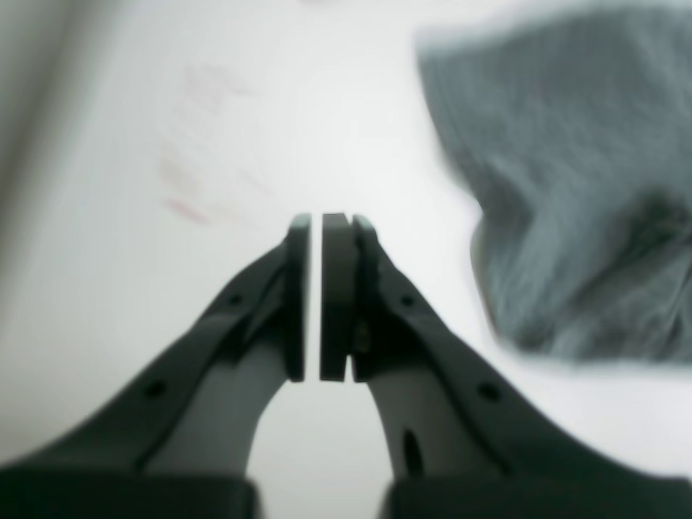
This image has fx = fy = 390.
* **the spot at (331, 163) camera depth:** 34.6 cm.
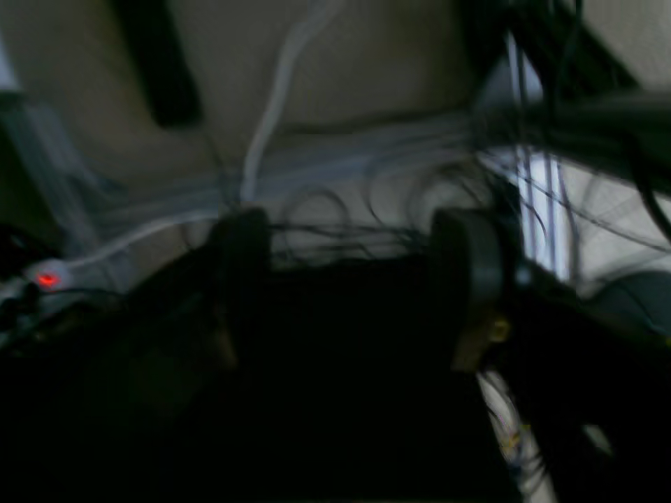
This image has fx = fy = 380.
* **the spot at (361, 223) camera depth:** 72.6 cm.
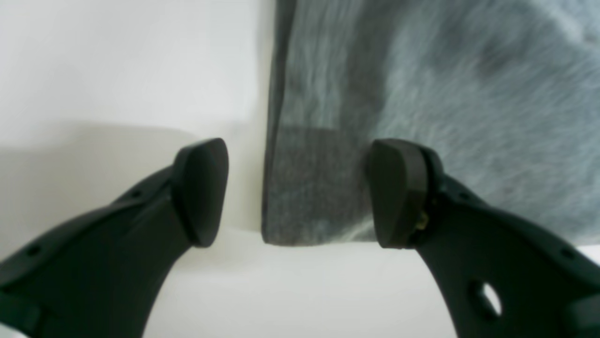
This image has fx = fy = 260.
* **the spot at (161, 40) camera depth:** 11.7 cm.
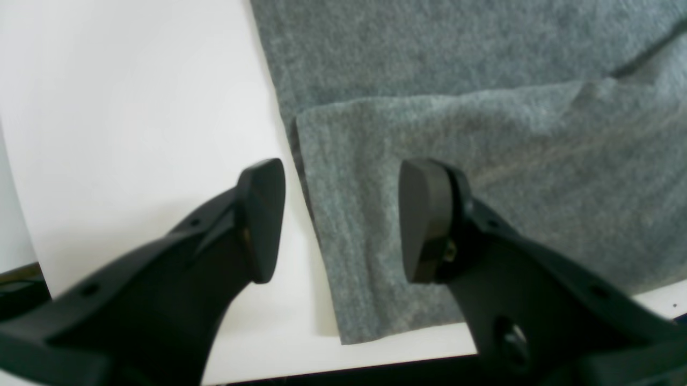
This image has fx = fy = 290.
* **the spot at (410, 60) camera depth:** 16.8 cm.
